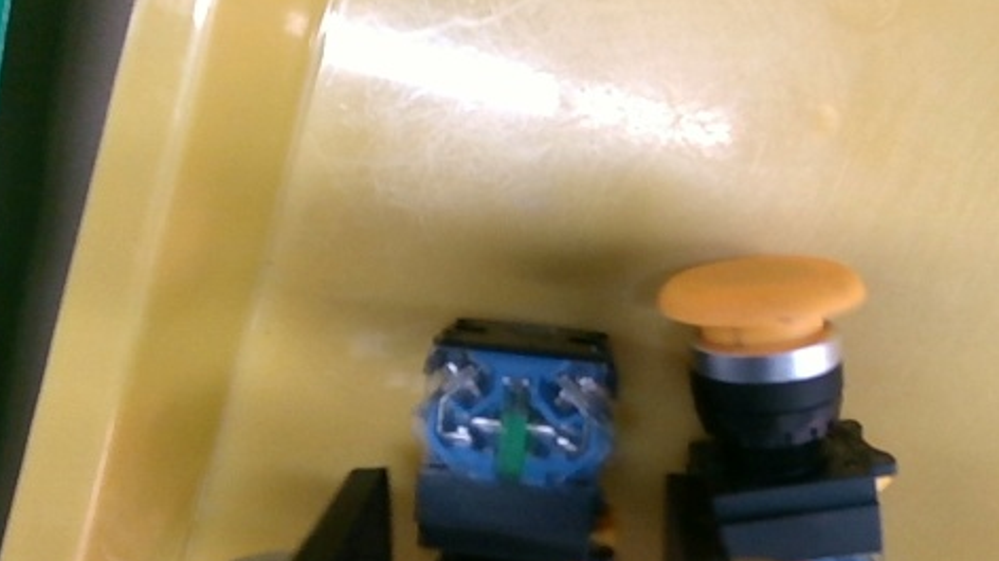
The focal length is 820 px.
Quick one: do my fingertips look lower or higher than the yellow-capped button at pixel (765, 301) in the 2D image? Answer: lower
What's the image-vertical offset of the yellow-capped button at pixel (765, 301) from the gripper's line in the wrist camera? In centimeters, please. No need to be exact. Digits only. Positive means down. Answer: -4
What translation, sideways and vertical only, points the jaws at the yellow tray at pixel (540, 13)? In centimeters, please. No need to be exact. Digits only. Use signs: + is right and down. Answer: +0, -10
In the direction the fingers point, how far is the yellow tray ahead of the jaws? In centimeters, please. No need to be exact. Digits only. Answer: 2
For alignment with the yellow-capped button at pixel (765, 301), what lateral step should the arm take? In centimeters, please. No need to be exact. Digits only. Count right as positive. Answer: +4
